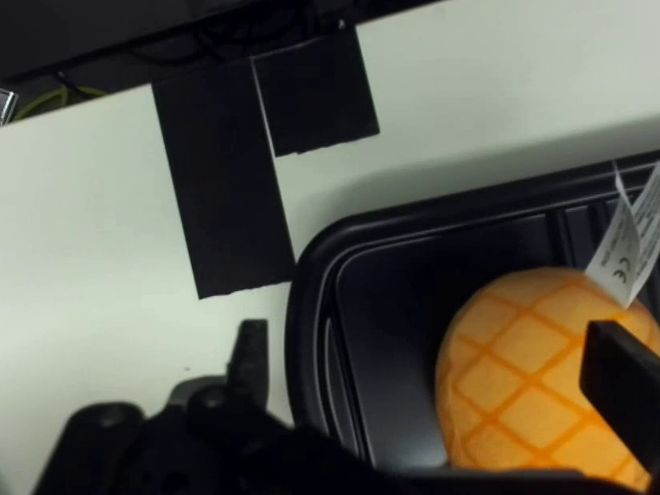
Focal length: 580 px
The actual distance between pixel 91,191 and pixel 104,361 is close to 86 mm.
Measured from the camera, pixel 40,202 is 289 mm away.
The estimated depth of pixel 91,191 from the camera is 287 mm.
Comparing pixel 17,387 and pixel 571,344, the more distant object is pixel 17,387.
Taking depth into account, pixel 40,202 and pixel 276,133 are 124 mm apart.
